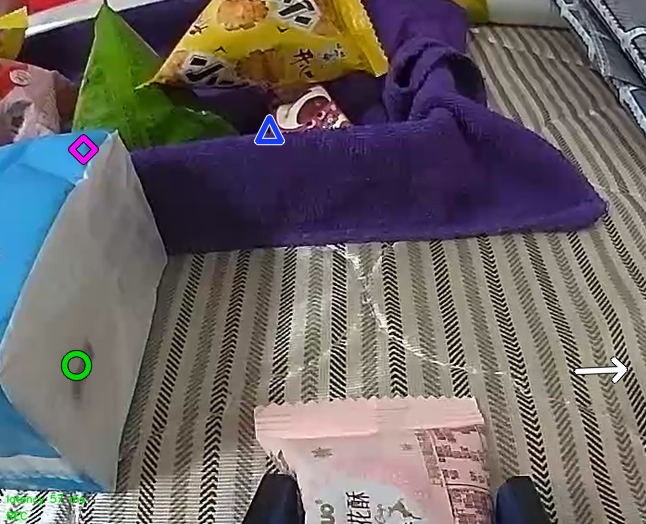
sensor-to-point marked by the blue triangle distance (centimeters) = 21.9
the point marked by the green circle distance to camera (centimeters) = 11.7
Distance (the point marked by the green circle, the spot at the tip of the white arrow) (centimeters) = 13.8
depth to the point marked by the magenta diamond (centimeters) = 13.9
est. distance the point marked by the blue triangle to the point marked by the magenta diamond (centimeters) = 9.2
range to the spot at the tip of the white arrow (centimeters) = 13.7
